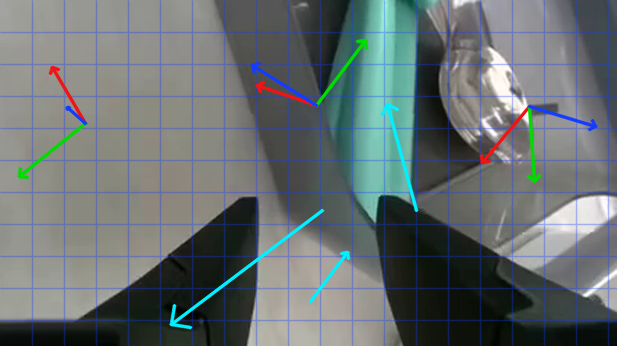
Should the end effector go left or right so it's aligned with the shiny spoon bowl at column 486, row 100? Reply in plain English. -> The shiny spoon bowl at column 486, row 100? right.
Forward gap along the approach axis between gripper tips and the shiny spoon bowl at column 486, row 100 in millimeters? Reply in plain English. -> Around 94 mm forward.
